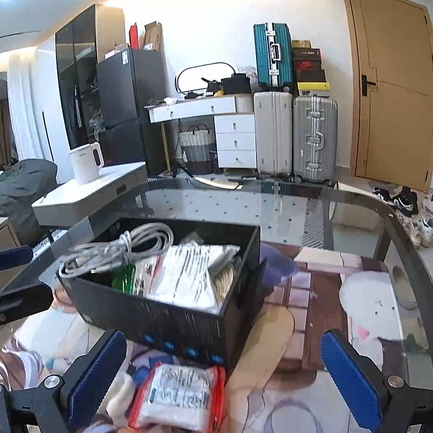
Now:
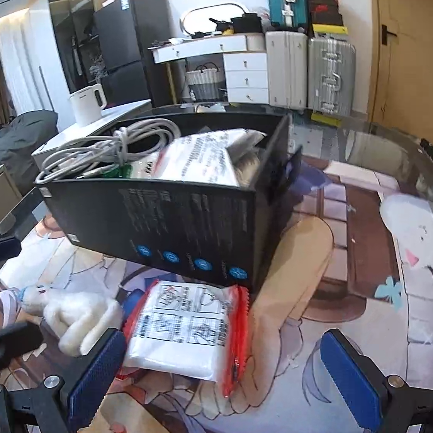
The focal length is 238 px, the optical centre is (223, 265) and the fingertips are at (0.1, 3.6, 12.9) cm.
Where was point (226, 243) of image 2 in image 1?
[207, 340]
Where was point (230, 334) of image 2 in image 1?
[211, 401]
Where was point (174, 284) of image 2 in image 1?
[172, 367]
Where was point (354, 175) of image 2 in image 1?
[320, 260]
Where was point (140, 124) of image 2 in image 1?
[142, 228]
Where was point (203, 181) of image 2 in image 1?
[190, 303]
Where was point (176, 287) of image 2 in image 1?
[174, 369]
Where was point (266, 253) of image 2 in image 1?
[239, 342]
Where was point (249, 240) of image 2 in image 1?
[223, 341]
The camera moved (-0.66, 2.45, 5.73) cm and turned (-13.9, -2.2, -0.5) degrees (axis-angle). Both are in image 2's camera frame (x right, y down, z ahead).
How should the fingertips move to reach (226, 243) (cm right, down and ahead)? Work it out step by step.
Same point in image 1: (207, 340)
Lens distortion: too large to triangulate
Depth by eye ≈ 11.8 cm
Right of the camera = (x - centre x) × depth / focal length = (226 - 223) × 11.8 / 238 = 0.1 cm
Down from the camera = (y - centre y) × depth / focal length = (243 - 265) × 11.8 / 238 = -1.1 cm
From the fingertips = (right, down, depth) - fingertips = (0.1, -1.1, 11.8) - (0.1, 3.6, 12.9) = (0.0, -4.7, -1.1) cm
Between the fingers? no
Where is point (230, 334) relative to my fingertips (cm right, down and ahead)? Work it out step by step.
Same point in image 1: (211, 401)
Lens distortion: too large to triangulate
Depth by eye ≈ 11.0 cm
Right of the camera = (x - centre x) × depth / focal length = (230 - 223) × 11.0 / 238 = 0.3 cm
Down from the camera = (y - centre y) × depth / focal length = (334 - 265) × 11.0 / 238 = 3.2 cm
From the fingertips = (right, down, depth) - fingertips = (0.3, 3.2, 11.0) - (0.1, 3.6, 12.9) = (0.2, -0.4, -1.9) cm
Between the fingers? yes
